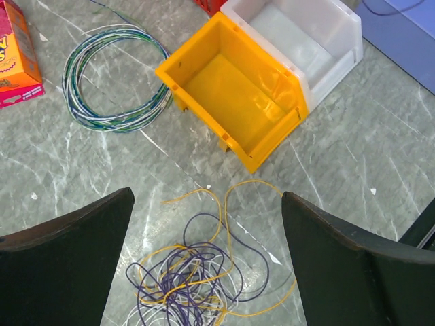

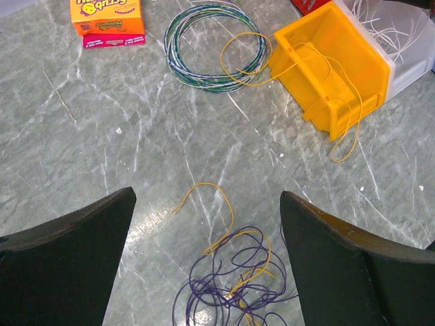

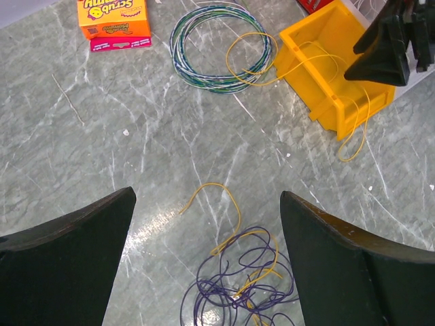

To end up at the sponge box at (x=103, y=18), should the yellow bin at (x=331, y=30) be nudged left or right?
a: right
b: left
b
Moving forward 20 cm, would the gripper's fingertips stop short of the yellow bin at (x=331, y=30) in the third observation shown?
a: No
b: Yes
b
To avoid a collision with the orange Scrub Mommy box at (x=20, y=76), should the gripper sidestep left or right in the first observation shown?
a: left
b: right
b
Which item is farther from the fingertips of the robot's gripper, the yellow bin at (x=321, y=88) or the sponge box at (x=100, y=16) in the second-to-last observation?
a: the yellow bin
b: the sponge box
b
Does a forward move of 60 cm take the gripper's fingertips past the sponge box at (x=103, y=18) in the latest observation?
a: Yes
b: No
a
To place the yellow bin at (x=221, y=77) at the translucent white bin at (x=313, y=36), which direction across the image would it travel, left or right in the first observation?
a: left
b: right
b
